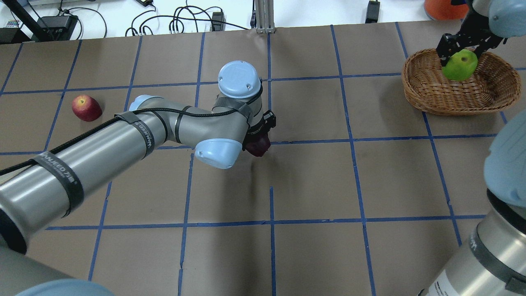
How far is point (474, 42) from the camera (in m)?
0.712
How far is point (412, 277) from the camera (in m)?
0.713
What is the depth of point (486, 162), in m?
0.326
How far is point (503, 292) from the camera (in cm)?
32.7
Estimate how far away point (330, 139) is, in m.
0.874
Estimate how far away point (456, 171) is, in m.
0.818
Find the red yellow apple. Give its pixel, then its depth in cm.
(86, 108), 90.8 cm
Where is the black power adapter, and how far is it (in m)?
(373, 10), 1.158 m
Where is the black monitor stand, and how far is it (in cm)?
(53, 28), 122.7 cm
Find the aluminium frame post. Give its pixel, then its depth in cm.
(265, 21), 102.2 cm
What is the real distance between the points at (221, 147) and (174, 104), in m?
0.129
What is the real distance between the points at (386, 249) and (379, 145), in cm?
29.8
